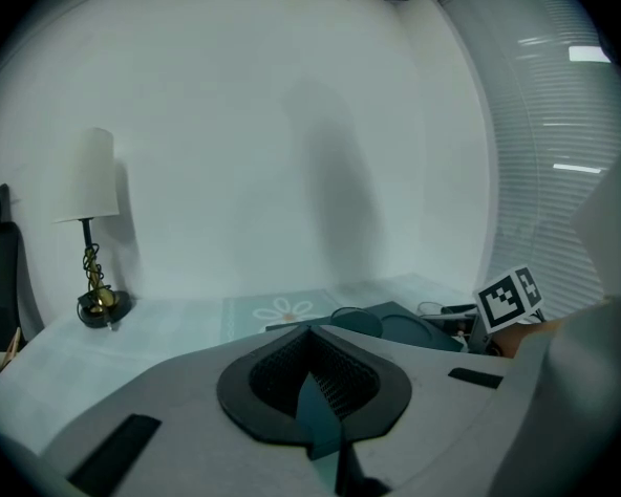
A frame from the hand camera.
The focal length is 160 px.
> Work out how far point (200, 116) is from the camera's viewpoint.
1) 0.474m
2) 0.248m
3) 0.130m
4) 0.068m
2) 0.248m
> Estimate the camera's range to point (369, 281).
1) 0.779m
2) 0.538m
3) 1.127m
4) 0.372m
2) 0.538m
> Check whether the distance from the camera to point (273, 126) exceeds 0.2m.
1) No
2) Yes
2) Yes
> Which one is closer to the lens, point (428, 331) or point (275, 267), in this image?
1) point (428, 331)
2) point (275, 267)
1) point (428, 331)
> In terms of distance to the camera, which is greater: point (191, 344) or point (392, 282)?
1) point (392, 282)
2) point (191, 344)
1) point (392, 282)
